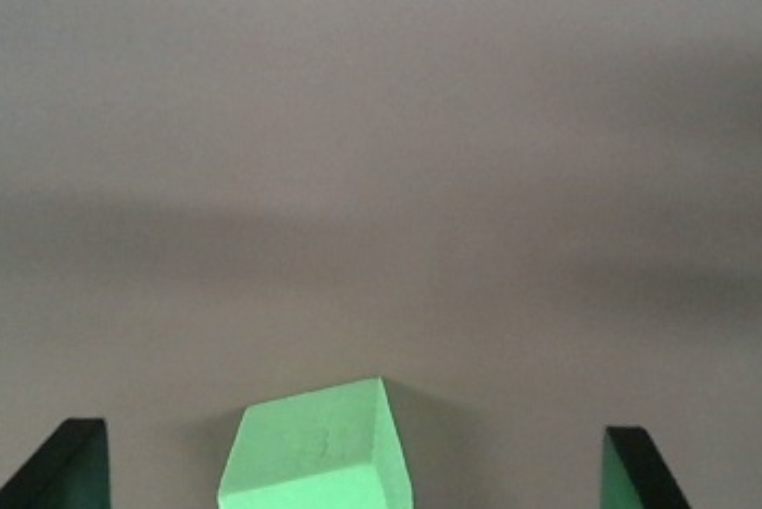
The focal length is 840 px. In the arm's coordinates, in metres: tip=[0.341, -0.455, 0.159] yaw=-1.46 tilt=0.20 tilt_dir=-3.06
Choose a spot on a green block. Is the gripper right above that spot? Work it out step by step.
Green block: pixel (321, 501)
Going straight down, the gripper lands at: (384, 186)
Gap right in the image ≈ -0.023 m
Gap up in the image ≈ -0.098 m
Image right, in the arm's axes = (cos(yaw), sin(yaw)) = (cos(-1.46), sin(-1.46)) = (0.111, -0.994)
Image up, in the arm's axes = (-sin(yaw), cos(yaw)) = (0.994, 0.111)
Move = gap right × image right + gap up × image up = -0.023 × (0.111, -0.994) + (-0.098) × (0.994, 0.111) = (-0.100, 0.012) m
Goal = tip + move = (0.341, -0.455) + (-0.100, 0.012) = (0.241, -0.443) m
Distance to move = √((-0.100)² + 0.012²) = 0.101 m
Lined up (within 0.02 m)? 0.101 ≥ 0.02, so no
